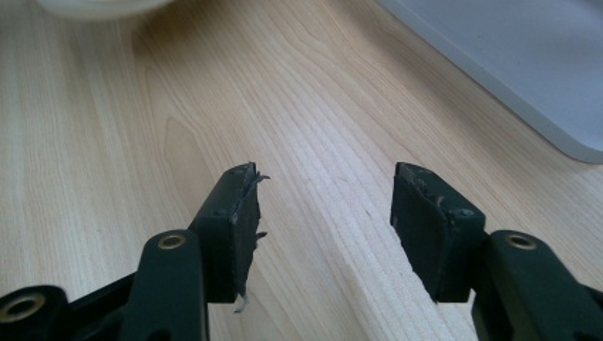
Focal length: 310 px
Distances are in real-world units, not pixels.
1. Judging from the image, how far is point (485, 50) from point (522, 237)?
roughly 19.3 cm
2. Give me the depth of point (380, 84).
roughly 22.0 cm
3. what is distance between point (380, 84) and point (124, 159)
roughly 18.4 cm
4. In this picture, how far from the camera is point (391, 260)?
roughly 16.4 cm
